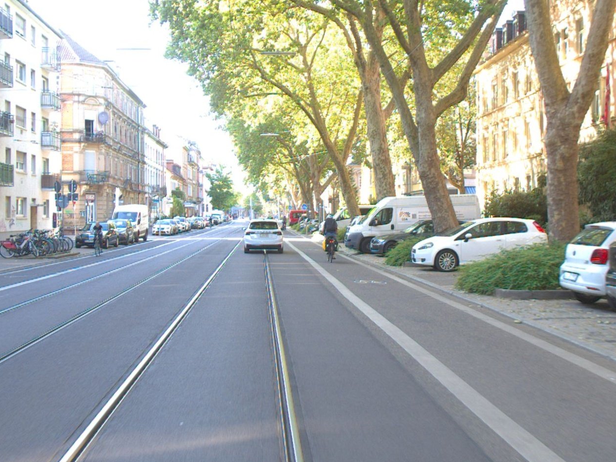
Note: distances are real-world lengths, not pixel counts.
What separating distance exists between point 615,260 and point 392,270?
13.2 m

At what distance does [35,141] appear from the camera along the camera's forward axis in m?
52.3

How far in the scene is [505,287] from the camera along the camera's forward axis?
52.0ft

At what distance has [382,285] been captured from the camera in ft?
61.6

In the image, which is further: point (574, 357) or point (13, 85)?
point (13, 85)

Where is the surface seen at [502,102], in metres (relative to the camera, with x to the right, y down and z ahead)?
(13.70, -8.61, 56.33)

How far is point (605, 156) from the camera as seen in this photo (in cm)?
2896

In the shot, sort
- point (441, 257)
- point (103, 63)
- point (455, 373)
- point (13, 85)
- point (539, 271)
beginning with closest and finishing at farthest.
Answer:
point (455, 373) < point (539, 271) < point (441, 257) < point (13, 85) < point (103, 63)

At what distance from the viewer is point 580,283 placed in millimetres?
13486

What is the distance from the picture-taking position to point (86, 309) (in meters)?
13.3

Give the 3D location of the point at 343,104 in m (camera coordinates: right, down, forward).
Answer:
(2.37, -7.92, 52.32)

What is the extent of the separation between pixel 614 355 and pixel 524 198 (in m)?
34.8

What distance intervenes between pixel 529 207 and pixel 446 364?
37482 millimetres

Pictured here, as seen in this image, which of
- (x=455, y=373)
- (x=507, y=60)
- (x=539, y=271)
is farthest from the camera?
(x=507, y=60)

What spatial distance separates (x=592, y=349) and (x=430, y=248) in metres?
13.3

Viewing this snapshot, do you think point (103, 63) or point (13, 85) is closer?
point (13, 85)

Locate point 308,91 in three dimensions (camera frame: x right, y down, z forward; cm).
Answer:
(5, -854, 5094)

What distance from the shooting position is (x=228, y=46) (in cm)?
4876

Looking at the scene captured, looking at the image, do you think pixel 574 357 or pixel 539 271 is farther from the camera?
pixel 539 271

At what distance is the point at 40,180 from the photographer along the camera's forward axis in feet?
175

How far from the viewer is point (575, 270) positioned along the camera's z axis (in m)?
13.8

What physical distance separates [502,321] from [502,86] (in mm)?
46536

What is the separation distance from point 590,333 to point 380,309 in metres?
3.72
